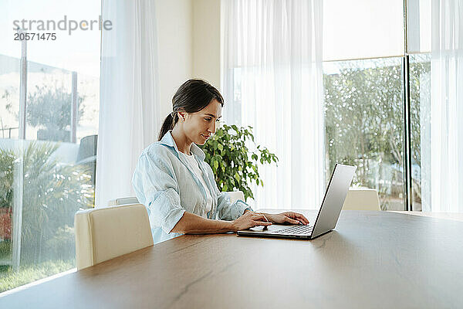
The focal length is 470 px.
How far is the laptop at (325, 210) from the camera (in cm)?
146.4
